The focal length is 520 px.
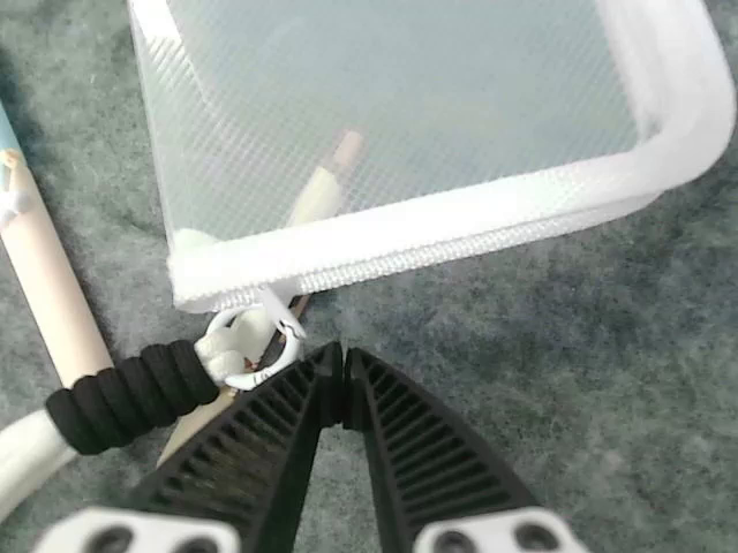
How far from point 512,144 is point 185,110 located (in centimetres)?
9.1

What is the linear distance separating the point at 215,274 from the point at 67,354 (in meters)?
0.06

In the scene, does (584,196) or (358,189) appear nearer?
(584,196)

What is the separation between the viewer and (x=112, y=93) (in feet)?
0.49

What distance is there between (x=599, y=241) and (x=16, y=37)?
177 mm

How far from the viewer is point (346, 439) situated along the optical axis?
0.13 meters

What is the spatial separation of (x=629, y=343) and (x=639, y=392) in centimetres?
1.2

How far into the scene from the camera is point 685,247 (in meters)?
0.14

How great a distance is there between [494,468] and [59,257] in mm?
125

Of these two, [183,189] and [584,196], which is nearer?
[584,196]

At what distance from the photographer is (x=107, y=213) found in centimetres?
14.5

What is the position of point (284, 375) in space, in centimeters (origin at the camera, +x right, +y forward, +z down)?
(-2.0, 11.2, 2.1)

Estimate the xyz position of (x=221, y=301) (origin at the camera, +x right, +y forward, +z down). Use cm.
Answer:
(-3.7, 12.2, 0.6)

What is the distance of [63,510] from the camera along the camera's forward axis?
5.35 inches

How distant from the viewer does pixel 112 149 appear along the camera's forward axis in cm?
14.7

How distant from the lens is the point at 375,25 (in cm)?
14.7

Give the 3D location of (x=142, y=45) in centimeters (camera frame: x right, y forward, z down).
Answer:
(-6.7, 14.8, -6.6)

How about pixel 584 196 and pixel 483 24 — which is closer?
pixel 584 196

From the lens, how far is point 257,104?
0.14m

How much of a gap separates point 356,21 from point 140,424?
0.12 m

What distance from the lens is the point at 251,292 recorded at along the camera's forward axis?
126mm
